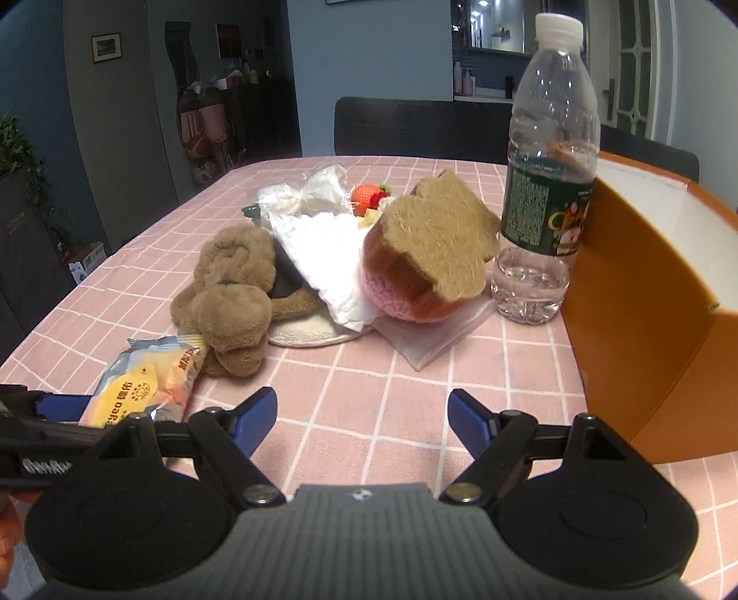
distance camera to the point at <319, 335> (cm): 24.0
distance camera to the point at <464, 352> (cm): 22.8
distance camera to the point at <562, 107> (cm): 15.2
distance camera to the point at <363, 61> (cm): 154.3
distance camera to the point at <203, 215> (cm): 46.6
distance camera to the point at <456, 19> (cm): 149.2
